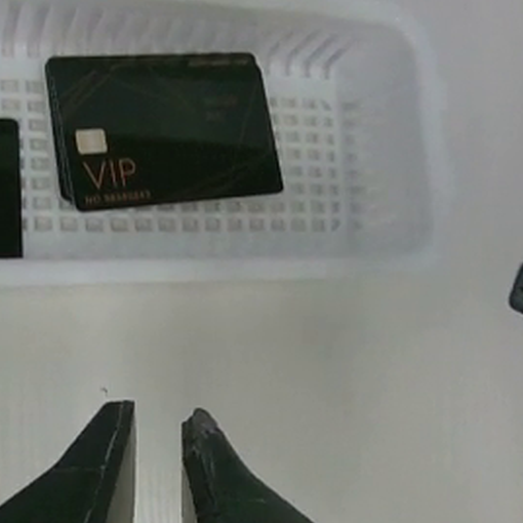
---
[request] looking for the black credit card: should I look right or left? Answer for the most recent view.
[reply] Left.
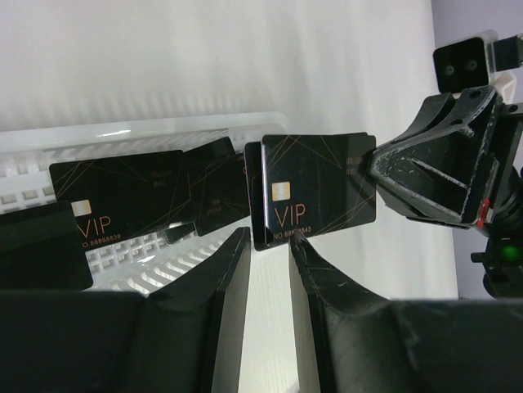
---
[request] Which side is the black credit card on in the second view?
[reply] Left.
